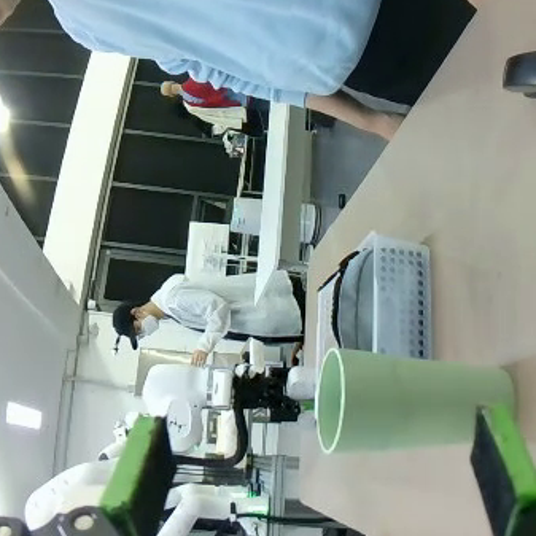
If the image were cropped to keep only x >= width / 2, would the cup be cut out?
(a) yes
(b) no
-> b
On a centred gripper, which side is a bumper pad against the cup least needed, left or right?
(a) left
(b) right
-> a
